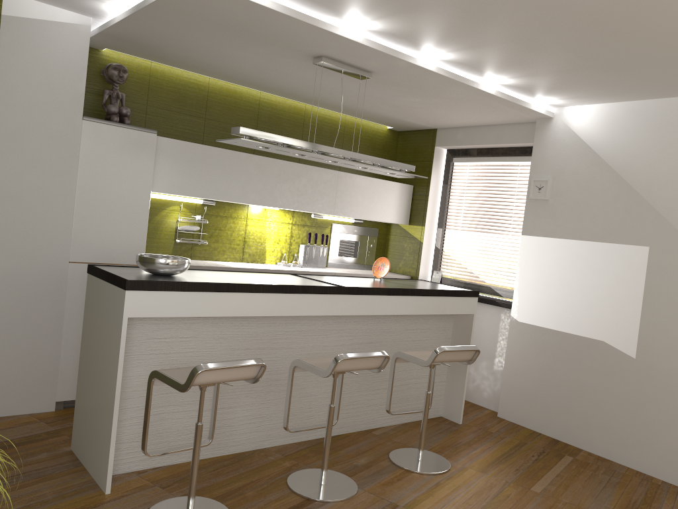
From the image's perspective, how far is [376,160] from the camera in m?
4.39

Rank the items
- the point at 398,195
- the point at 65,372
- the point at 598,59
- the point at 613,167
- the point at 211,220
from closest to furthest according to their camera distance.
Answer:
the point at 598,59 < the point at 65,372 < the point at 613,167 < the point at 211,220 < the point at 398,195

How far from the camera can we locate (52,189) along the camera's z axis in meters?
3.99

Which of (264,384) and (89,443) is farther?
(264,384)

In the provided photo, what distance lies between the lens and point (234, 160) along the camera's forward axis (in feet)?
16.3

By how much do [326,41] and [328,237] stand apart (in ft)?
8.38

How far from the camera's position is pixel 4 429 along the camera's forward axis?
3754mm

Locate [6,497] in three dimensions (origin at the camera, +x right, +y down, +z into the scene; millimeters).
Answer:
(-1658, 1212, 2932)

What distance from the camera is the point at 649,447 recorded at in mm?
4282

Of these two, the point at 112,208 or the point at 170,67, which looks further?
the point at 170,67

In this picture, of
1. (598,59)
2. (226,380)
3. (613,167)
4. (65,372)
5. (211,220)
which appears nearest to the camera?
(226,380)

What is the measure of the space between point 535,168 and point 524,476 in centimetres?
258

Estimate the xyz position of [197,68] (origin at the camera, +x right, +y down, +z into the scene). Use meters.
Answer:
(-1.15, -1.51, 4.76)

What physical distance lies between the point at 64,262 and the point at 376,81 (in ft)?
8.61

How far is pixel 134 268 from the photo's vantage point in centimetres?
364

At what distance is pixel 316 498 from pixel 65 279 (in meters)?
2.30

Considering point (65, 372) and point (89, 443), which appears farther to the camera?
point (65, 372)

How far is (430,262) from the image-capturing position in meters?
6.36

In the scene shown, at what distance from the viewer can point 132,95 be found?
4714 millimetres

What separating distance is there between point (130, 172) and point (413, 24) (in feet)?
7.49

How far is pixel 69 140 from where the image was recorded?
4.02 metres

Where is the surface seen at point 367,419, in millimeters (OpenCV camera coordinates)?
(222, 1274, 4530)

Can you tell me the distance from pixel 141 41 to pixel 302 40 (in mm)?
1261
